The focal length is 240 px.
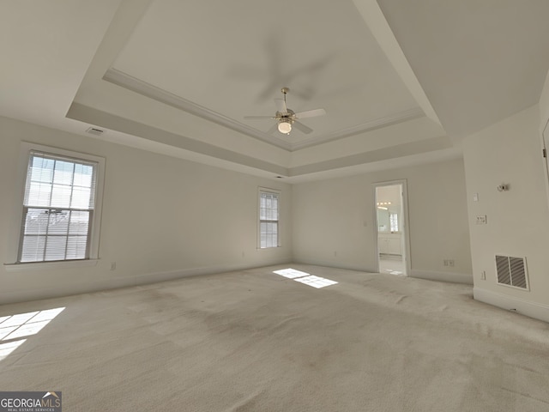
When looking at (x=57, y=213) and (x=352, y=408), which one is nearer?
(x=352, y=408)

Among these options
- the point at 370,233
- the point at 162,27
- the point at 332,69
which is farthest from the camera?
the point at 370,233

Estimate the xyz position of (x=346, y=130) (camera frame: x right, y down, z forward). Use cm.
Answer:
(146, -155, 494)

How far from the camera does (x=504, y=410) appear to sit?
1.39 m

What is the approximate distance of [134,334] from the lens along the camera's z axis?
2385 millimetres

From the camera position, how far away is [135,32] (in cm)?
251

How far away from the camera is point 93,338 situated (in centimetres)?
229

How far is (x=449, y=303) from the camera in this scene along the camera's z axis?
3398 mm

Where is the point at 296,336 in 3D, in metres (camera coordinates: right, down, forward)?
(0.22, 1.28, 2.38)

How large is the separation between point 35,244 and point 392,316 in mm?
4991

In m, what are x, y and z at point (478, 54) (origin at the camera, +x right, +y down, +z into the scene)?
(1.74, -1.29, 2.07)

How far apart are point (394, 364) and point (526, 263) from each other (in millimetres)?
2400

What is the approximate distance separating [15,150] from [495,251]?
6.81 meters

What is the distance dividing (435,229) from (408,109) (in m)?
2.60

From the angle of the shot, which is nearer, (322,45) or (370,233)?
(322,45)

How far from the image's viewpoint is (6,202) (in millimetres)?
3320

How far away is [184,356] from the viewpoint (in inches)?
77.6

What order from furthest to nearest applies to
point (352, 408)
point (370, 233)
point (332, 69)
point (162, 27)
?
point (370, 233) → point (332, 69) → point (162, 27) → point (352, 408)

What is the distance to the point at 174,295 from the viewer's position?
3.71 m

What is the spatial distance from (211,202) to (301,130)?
2.88 meters

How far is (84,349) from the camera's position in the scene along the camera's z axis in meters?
2.08

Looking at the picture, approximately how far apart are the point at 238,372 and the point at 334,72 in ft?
11.2

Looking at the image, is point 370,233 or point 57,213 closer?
point 57,213
